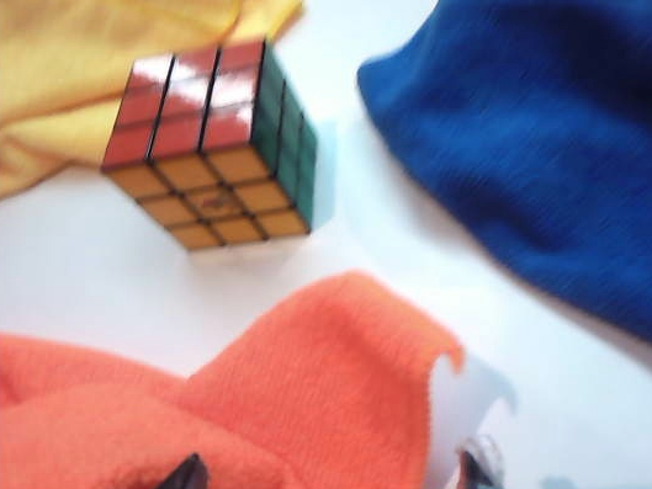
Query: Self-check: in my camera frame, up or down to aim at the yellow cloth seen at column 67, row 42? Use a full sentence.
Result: To be aimed dead at the yellow cloth seen at column 67, row 42, I should move in my camera view up.
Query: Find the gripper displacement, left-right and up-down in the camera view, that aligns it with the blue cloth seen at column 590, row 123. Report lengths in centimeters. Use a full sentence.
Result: To point right at the blue cloth seen at column 590, row 123, I need to shift 8.0 centimeters to the right and 1.2 centimeters up.
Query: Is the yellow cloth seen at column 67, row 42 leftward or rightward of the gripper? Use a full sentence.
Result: To grasp the yellow cloth seen at column 67, row 42, the jaws have to slide left.
